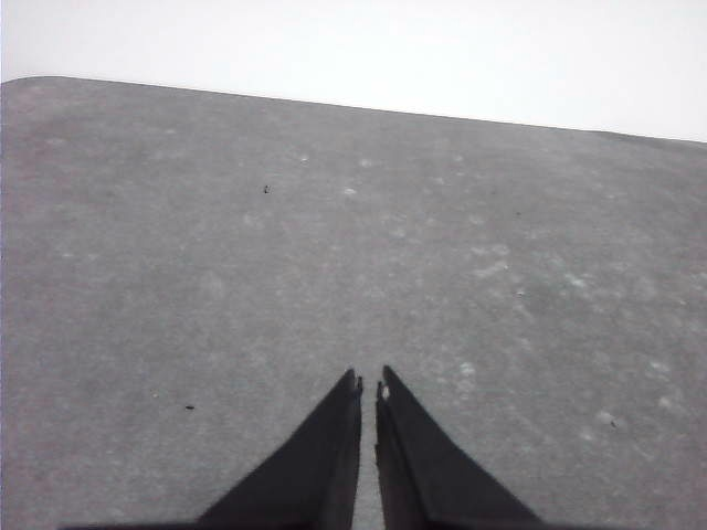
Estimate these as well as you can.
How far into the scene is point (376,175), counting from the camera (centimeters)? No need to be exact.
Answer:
~52 centimeters
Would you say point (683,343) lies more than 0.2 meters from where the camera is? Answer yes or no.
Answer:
yes
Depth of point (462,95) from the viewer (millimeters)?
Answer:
~695 millimeters
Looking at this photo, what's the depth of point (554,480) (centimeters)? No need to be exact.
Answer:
~24 centimeters
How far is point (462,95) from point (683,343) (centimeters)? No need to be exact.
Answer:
~46 centimeters
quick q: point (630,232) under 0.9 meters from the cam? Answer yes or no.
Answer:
yes
